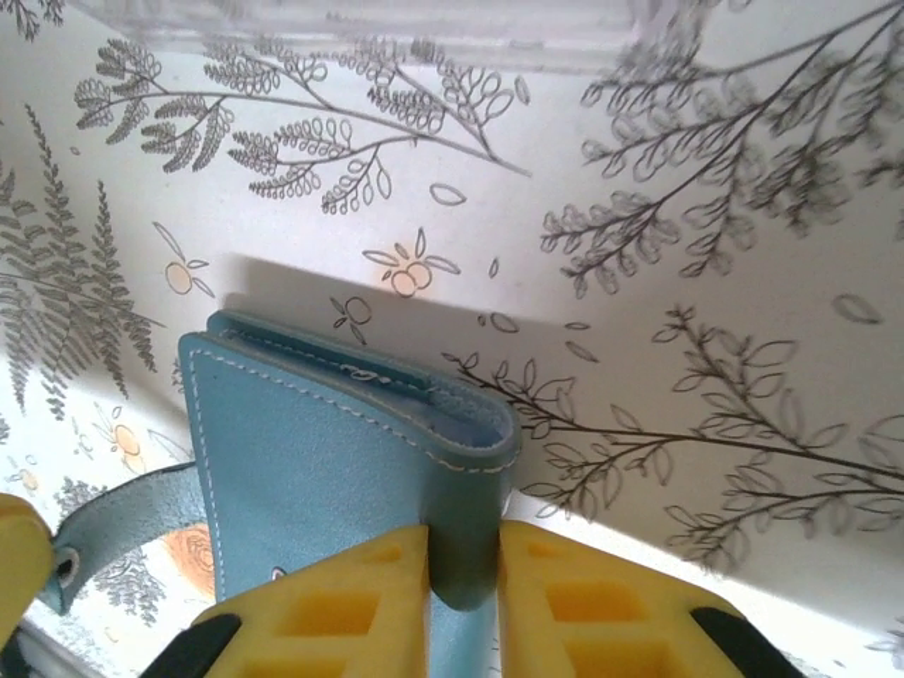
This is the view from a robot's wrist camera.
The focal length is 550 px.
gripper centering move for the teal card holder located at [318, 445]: Left by 0.026 metres, up by 0.013 metres.
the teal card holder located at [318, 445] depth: 0.098 metres.
